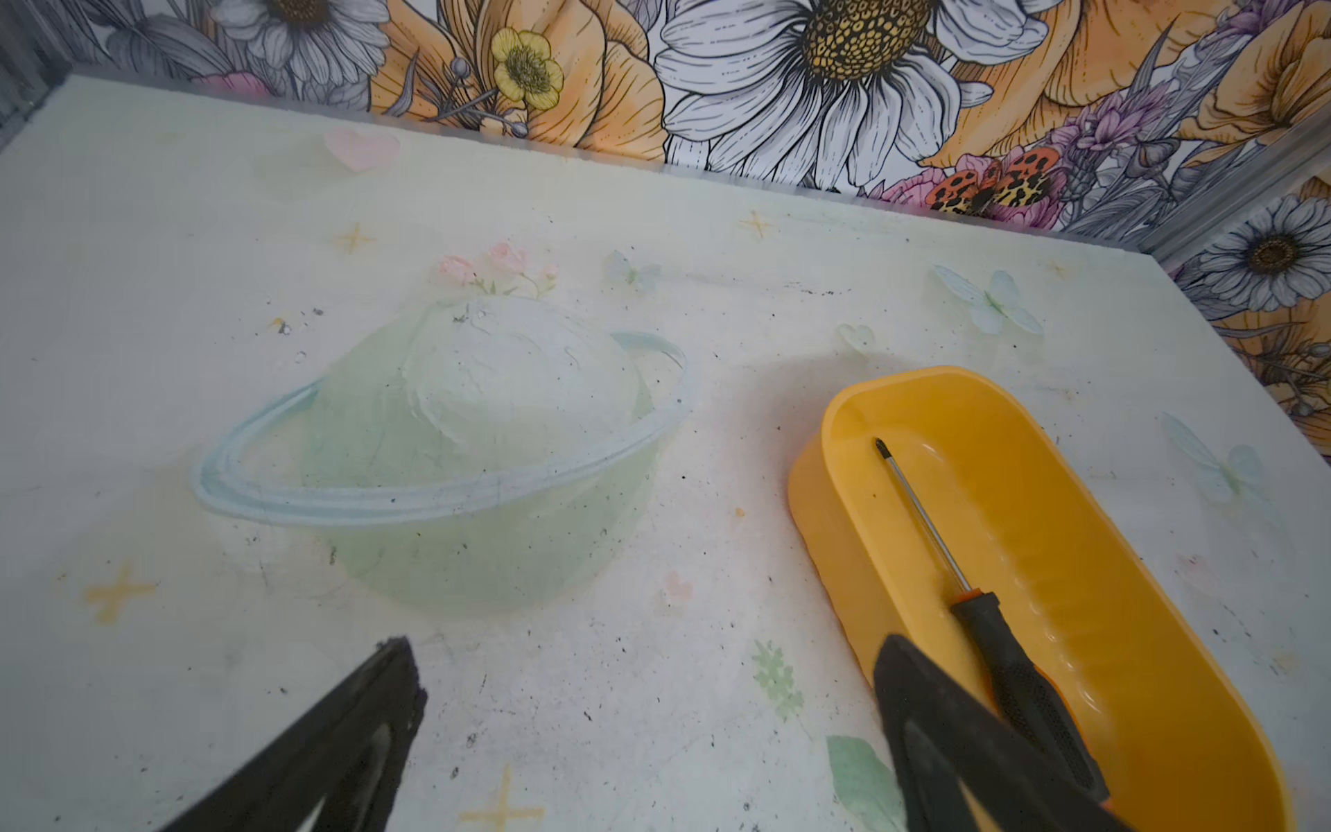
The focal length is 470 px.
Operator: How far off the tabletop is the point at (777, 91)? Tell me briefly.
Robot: Relative to the tabletop, the height of the point at (777, 91) is 7 cm.
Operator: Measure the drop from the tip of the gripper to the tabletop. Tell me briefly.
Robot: The fingertips are 16 cm off the tabletop.
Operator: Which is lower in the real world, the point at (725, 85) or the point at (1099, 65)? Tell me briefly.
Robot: The one that's lower is the point at (725, 85).
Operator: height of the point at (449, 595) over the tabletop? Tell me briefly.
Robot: The point at (449, 595) is 0 cm above the tabletop.
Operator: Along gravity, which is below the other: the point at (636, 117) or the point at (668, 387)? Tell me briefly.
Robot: The one that's lower is the point at (668, 387).
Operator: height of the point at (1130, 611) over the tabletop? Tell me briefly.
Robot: Relative to the tabletop, the height of the point at (1130, 611) is 5 cm.
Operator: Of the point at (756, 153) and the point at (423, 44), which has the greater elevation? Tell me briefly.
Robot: Of the point at (756, 153) and the point at (423, 44), the point at (423, 44) is higher.
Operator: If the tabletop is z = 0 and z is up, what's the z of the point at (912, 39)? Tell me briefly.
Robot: Relative to the tabletop, the height of the point at (912, 39) is 13 cm.
